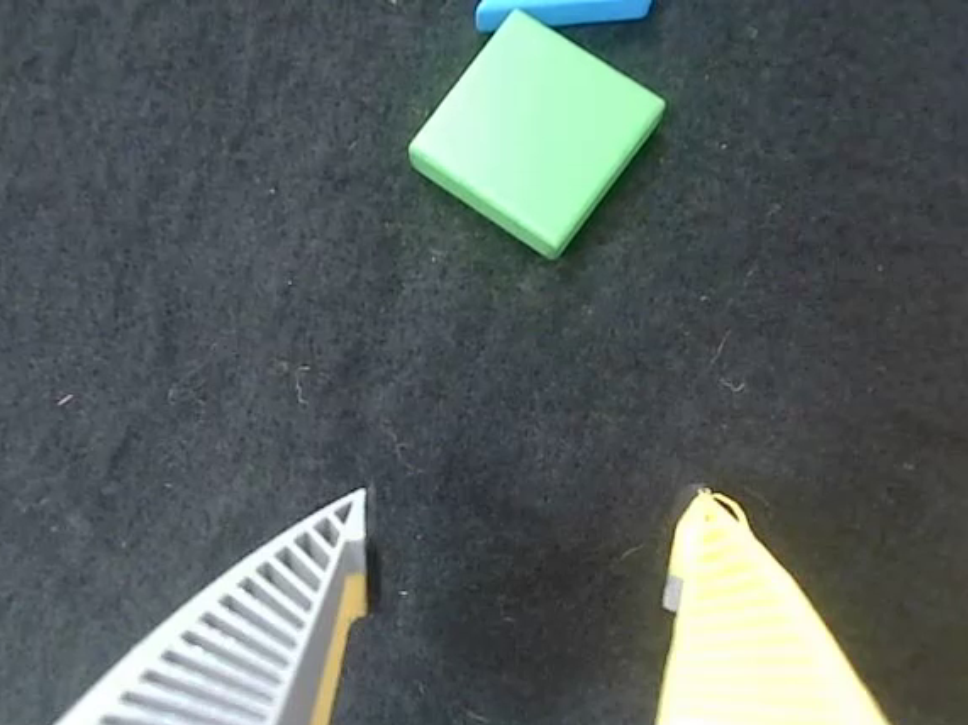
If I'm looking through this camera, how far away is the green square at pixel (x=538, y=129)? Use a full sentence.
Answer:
Along the camera's viewing axis, the green square at pixel (x=538, y=129) is 147 millimeters out.
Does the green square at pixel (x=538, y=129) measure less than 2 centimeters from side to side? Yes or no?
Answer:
No.
